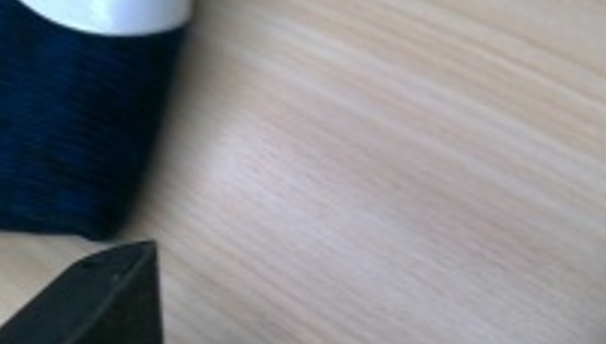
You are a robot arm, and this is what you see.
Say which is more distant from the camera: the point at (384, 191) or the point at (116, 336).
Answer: The point at (384, 191)
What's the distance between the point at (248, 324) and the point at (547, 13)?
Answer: 94 mm
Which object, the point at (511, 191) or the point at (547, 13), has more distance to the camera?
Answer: The point at (547, 13)
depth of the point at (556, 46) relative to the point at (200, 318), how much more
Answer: 25 mm
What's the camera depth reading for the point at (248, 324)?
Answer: 114 mm
